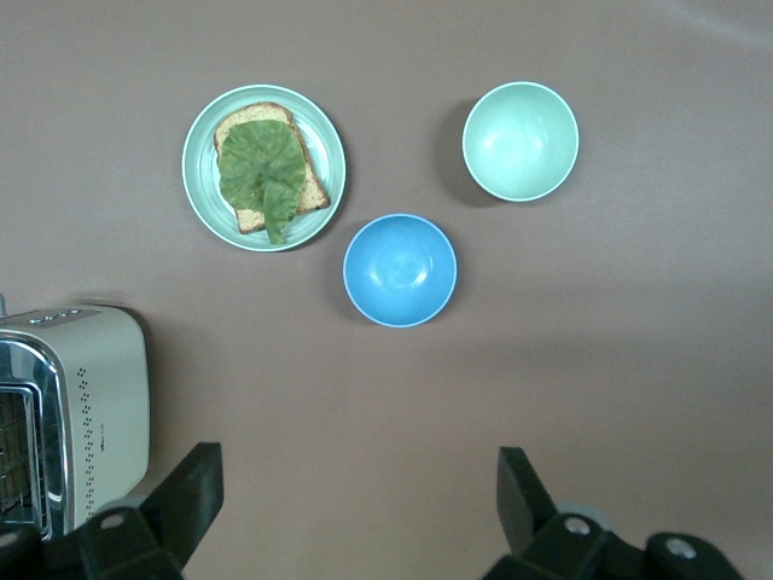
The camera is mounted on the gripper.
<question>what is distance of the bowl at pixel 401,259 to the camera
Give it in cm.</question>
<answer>~59.6cm</answer>
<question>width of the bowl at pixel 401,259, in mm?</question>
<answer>~135mm</answer>
